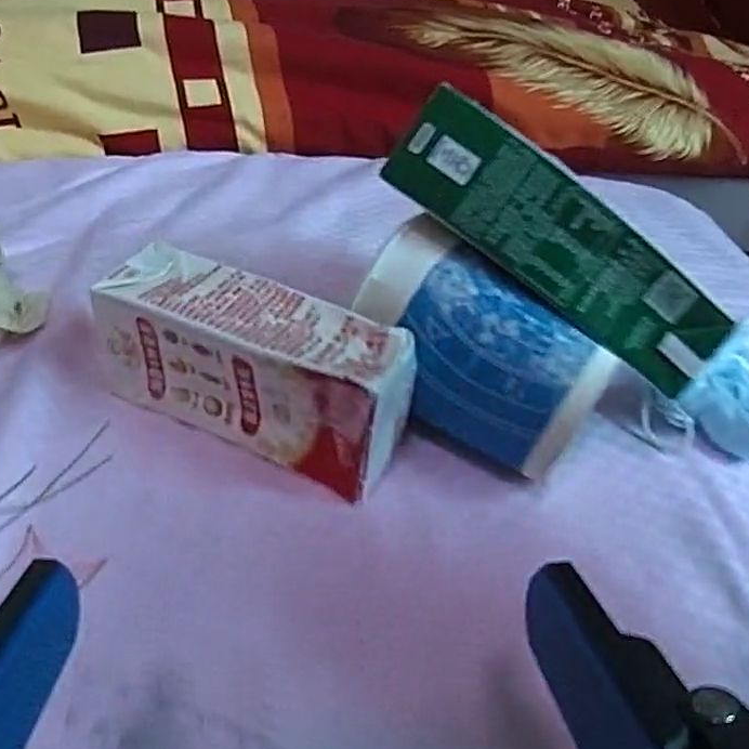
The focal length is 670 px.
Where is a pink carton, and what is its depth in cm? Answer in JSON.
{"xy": [255, 373], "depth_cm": 20.6}
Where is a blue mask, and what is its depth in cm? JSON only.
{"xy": [730, 383], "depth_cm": 24.0}
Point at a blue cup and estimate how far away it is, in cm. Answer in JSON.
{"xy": [493, 358], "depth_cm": 20.3}
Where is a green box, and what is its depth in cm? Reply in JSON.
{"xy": [554, 239], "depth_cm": 19.7}
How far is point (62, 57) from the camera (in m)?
0.43
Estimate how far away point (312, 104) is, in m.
0.46
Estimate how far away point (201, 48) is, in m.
0.44
